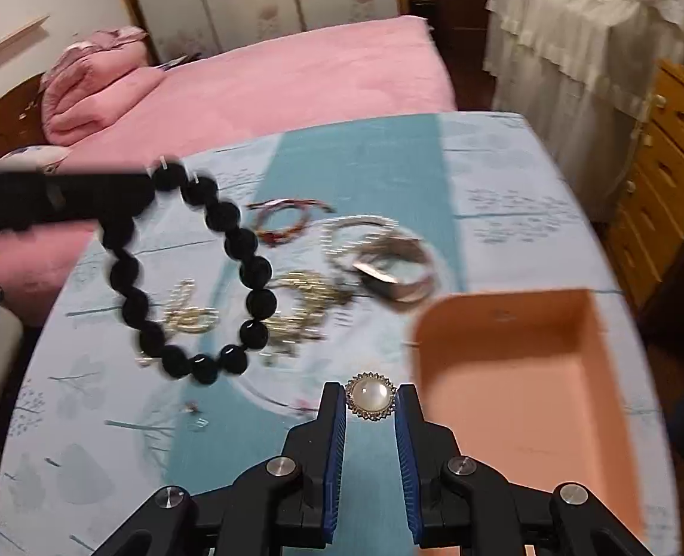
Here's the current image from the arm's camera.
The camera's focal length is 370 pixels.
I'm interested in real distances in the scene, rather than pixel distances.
Operator: I want to know how far the point at (364, 189) is from the point at (471, 197). A rough figure will do.
Robot: 5 inches
Operator: If you measured straight from the point at (489, 61) to the point at (480, 45) with a ruler, what would you get? A rough figure will do.
Robot: 38 inches
Operator: how much farther is the point at (489, 61) compared to the point at (364, 189)
A rough figure will do.
Robot: 62 inches
Operator: Straight-line distance, the point at (108, 391) to the point at (65, 351)? A rough figure will do.
Robot: 5 inches
